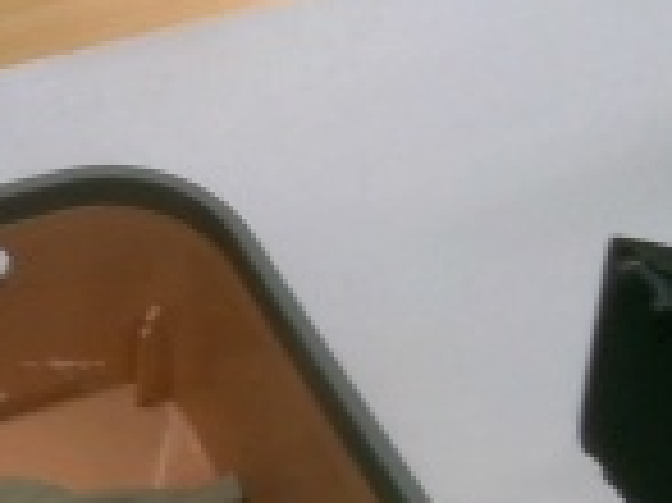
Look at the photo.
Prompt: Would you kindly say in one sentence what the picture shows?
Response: It is a blurry close view of the corner of an open brown container with a dark rim, resting on a whitish surface, with a black object at the right edge.

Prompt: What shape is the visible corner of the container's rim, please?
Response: Rounded

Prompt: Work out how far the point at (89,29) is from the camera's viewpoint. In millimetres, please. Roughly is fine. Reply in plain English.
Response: I'd estimate 465 mm.

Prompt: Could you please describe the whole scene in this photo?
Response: An open container with a brown interior and a dark grey-green rim sits at the lower left on a pale, whitish surface, with a greyish-green item partly visible inside it. A dark object, probably part of the gripper, juts in at the right edge. A strip of light wood-coloured surface shows in the top left corner, and the image is rather blurry.

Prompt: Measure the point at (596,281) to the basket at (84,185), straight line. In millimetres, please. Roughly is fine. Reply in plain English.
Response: Approximately 200 mm.

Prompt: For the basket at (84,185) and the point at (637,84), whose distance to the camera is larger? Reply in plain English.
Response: The point at (637,84) sits farther back.

